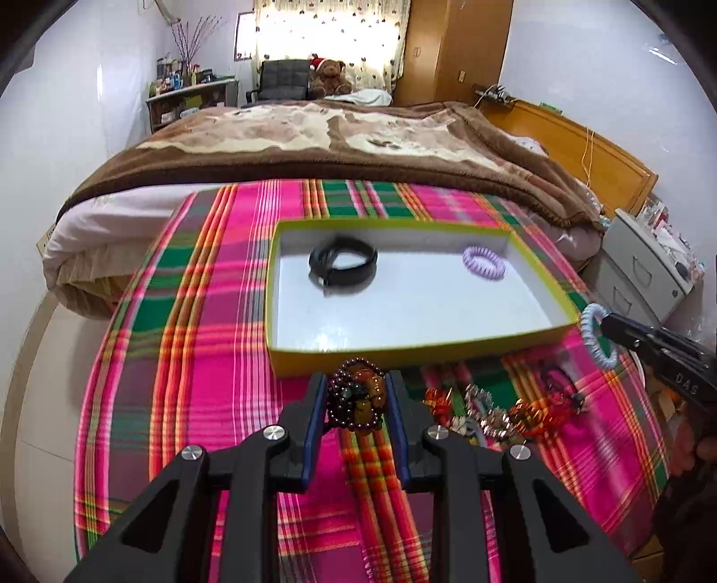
Q: distance between the brown blanket at column 437, row 144 and the black wristband at column 322, row 258 (mm)? Reply in plain English. -> Straight line: 1070 millimeters.
Let's figure out how wide the black wristband is. I need it in mm. Reply in plain English. -> It's about 60 millimeters across.
